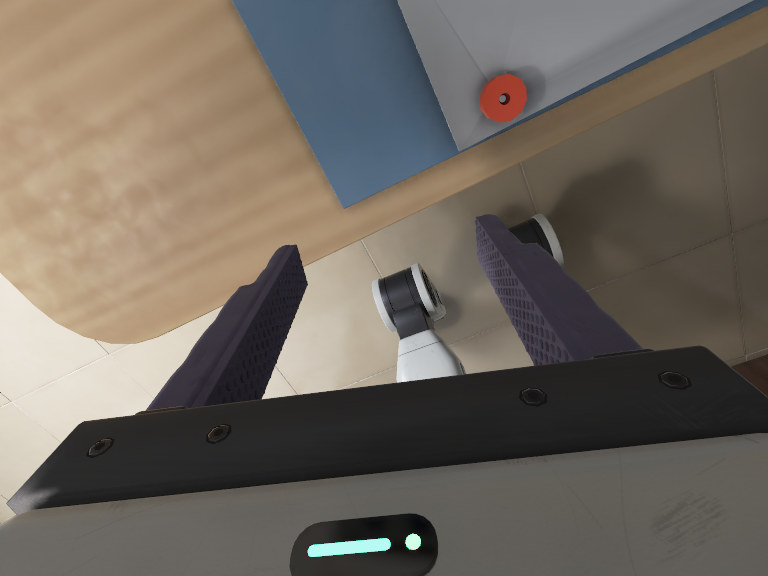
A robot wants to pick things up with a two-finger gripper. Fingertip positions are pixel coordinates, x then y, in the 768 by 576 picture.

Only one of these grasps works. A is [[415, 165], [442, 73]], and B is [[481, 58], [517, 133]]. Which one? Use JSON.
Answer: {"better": "B", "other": "misses"}

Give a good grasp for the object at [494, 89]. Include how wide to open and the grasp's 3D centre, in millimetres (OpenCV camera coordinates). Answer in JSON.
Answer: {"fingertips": [[491, 138], [508, 53]], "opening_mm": 49, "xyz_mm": [73, -121, 252]}

